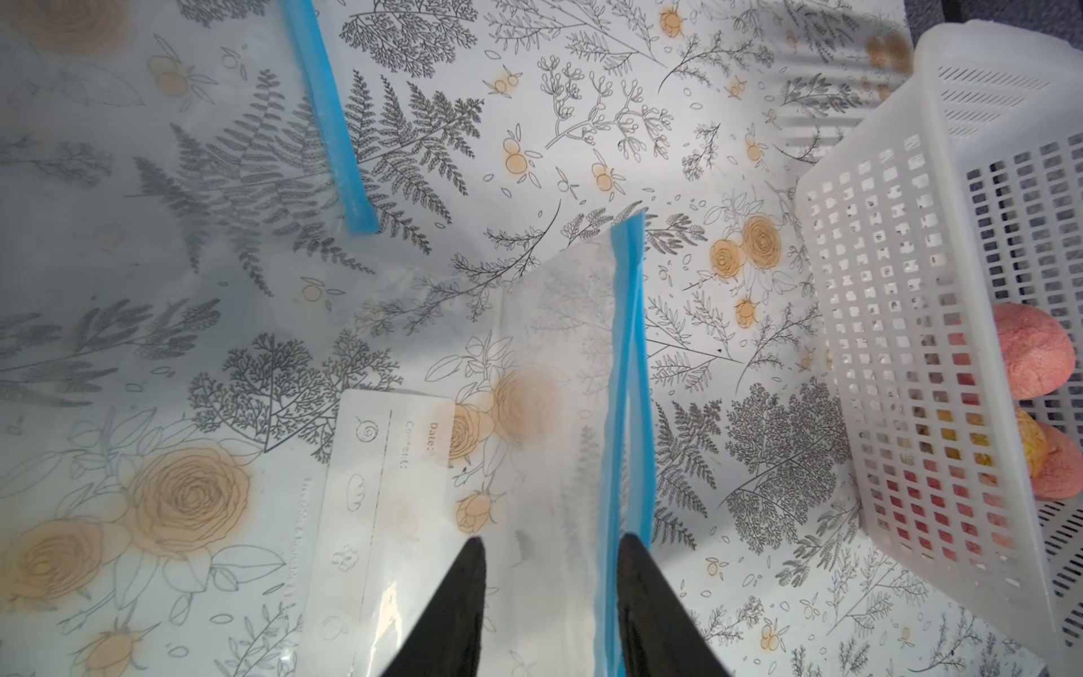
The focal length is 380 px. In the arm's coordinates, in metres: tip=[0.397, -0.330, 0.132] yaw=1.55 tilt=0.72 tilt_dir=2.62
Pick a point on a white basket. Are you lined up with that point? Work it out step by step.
White basket: pixel (942, 205)
Going straight down, the gripper lands at: (466, 474)
Offset right in the image ≈ 0.223 m
Offset up in the image ≈ 0.127 m
Image right, in the arm's axes = (cos(yaw), sin(yaw)) = (cos(1.55), sin(1.55)) = (0.021, 1.000)
Image up, in the arm's axes = (-sin(yaw), cos(yaw)) = (-1.000, 0.021)
Move = offset right · image right + offset up · image up = 0.223 · (0.021, 1.000) + 0.127 · (-1.000, 0.021) = (-0.122, 0.226) m
Goal = tip + move = (0.397, -0.330) + (-0.122, 0.226) = (0.275, -0.104) m
Distance to move = √((-0.122)² + 0.226²) = 0.257 m
Lined up (within 0.02 m)? 0.257 ≥ 0.02, so no
